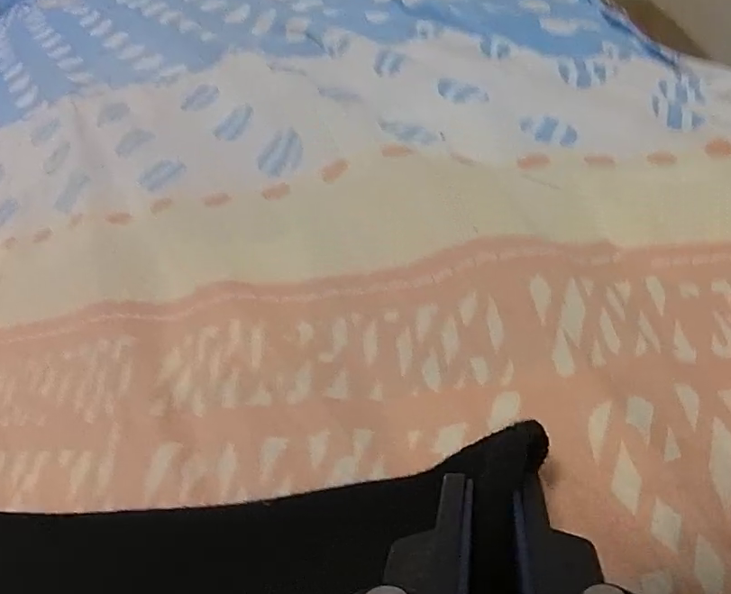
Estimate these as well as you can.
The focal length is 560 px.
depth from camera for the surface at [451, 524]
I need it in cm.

9.6 centimeters or so.

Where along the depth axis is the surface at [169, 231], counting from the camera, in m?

Around 0.277 meters.

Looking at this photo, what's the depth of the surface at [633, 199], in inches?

About 8.7 inches from the camera.

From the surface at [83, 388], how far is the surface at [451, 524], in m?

That's roughly 0.191 meters.

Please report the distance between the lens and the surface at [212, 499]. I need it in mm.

171 millimeters.

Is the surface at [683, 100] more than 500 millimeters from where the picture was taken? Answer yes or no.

No

